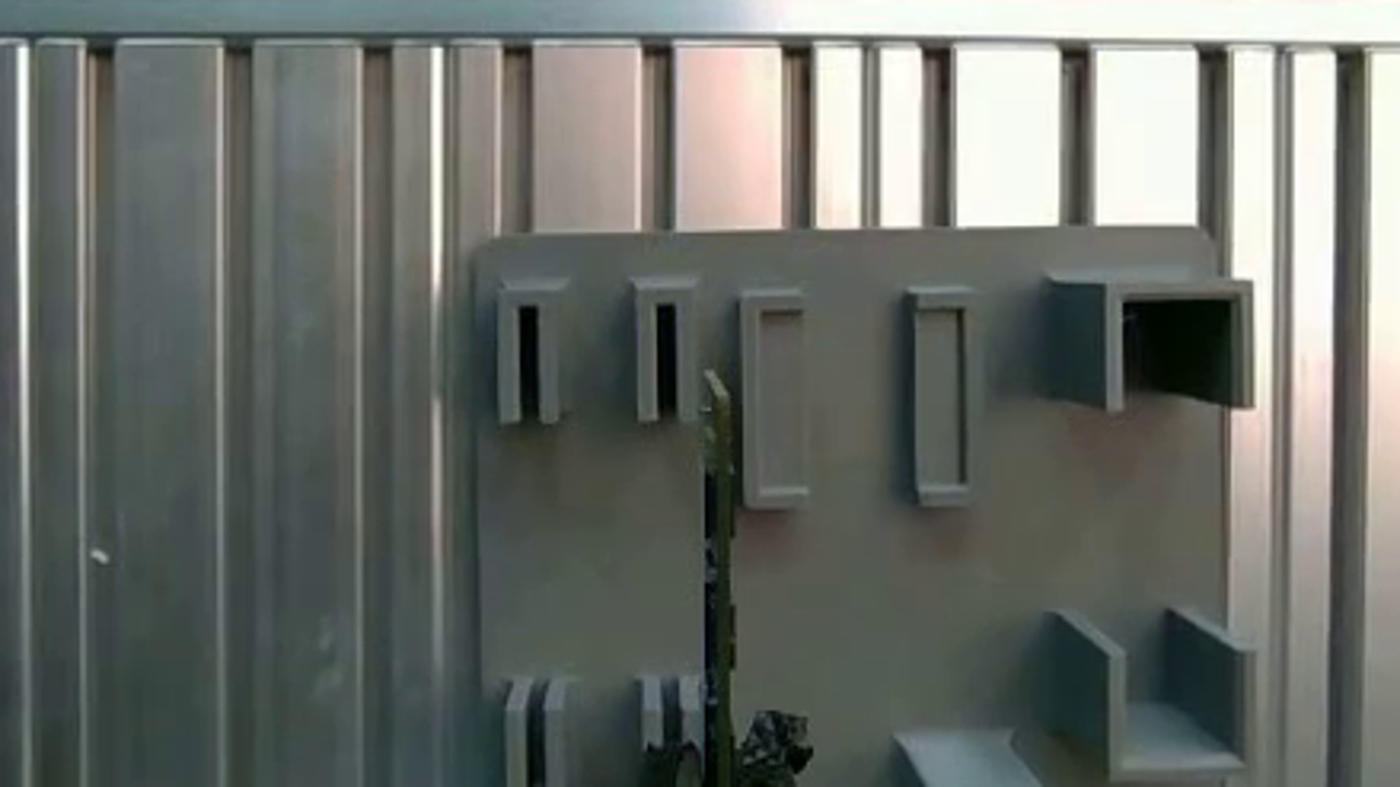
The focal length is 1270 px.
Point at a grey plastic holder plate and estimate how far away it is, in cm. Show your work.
Pixel: (935, 505)
Edges: (478, 556), (1221, 575)
Size in the image = sqrt((1221 - 478)^2 + (575 - 556)^2) = 743 px
Real size ≈ 20.8 cm
Depth = focal length * real size / size in the image = 1270 * 20.8 / 743 = 35.6 cm
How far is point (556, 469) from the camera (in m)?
0.350
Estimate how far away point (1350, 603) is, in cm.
35.8
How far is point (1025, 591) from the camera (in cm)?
35.2
